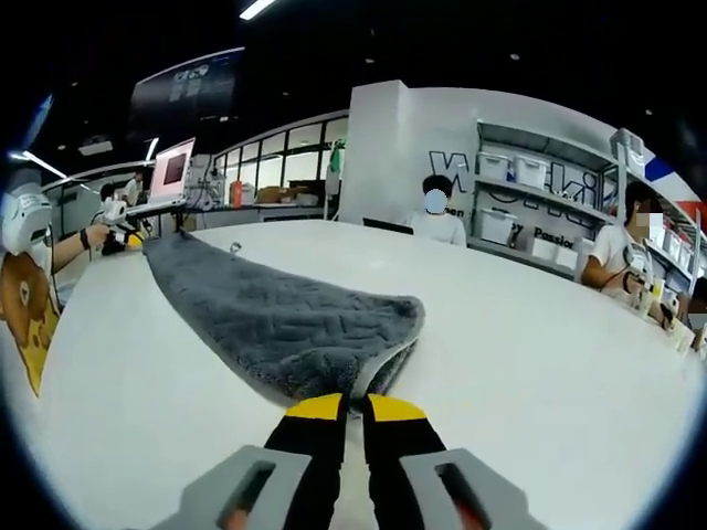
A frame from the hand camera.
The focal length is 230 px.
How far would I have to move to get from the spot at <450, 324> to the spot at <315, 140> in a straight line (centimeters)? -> It comes to 437.0 cm.
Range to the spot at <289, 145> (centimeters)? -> The spot at <289, 145> sits about 397.5 cm away.
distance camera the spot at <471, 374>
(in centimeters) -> About 17.7 cm from the camera.
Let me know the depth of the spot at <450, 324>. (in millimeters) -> It's 266 mm away.
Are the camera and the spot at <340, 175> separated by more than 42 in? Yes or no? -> Yes
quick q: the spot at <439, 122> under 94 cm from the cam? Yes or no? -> No
